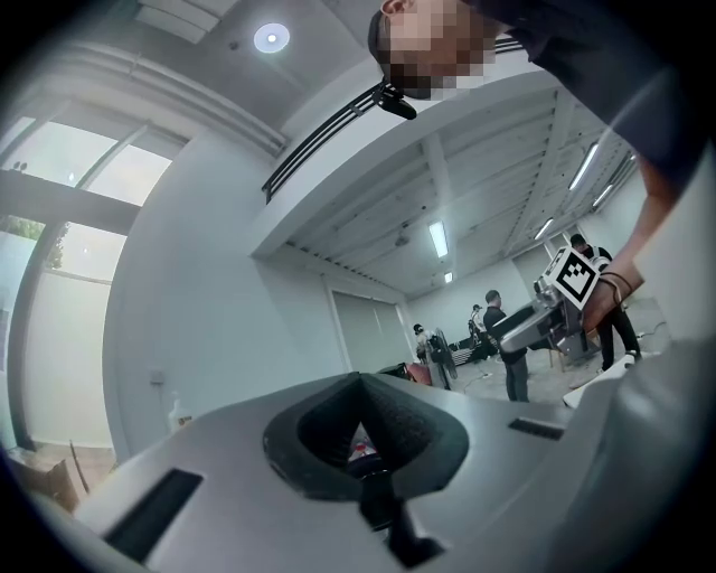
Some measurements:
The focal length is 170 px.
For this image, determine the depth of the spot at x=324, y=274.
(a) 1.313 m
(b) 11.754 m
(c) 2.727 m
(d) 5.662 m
c
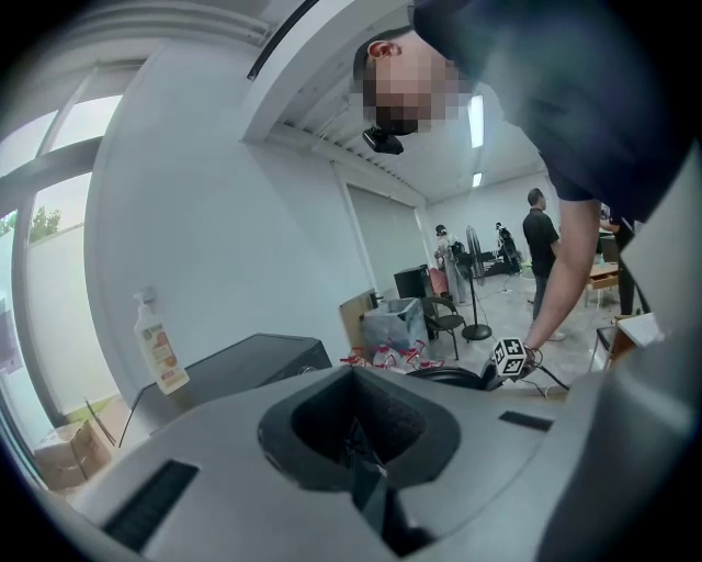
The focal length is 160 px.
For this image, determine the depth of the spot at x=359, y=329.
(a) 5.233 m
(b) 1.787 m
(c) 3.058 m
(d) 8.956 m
b
